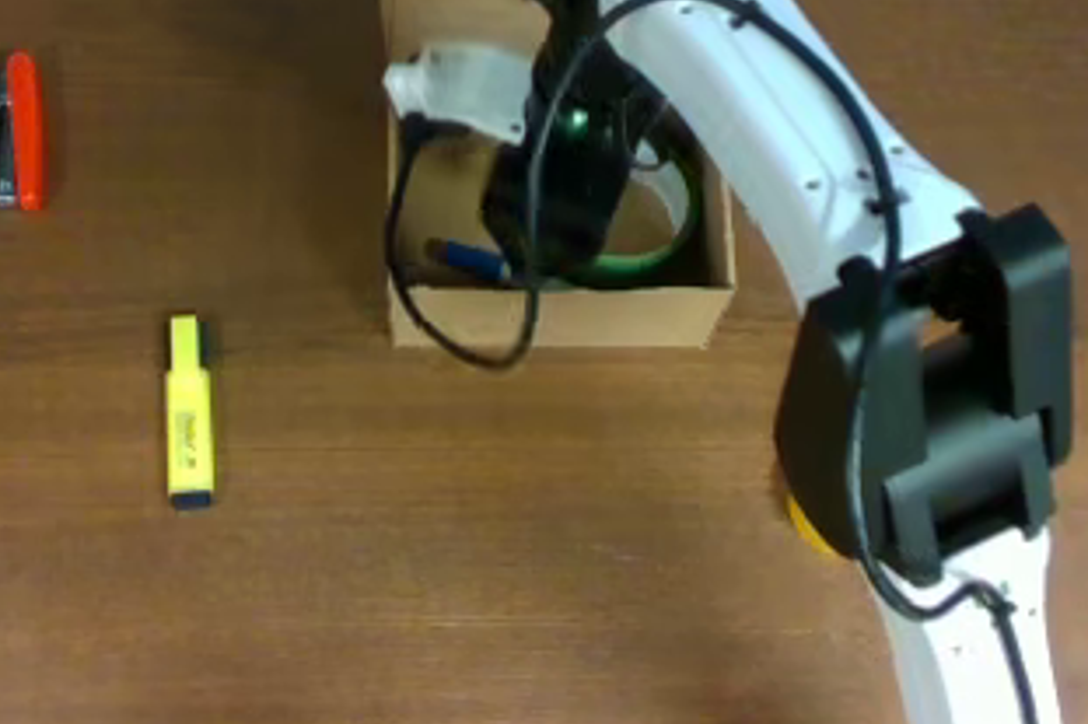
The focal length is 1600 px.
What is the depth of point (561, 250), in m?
0.809
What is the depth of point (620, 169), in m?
0.805
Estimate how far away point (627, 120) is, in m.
0.768
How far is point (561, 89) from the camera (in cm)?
76.4
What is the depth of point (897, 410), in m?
0.550
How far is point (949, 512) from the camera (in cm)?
58.6
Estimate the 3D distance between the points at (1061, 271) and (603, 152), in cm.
27.9
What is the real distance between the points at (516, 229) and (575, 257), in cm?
3.3
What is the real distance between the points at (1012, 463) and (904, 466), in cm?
5.0
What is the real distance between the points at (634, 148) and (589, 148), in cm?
4.1
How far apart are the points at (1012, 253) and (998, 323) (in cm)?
5.8
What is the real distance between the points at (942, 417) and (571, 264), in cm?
27.7
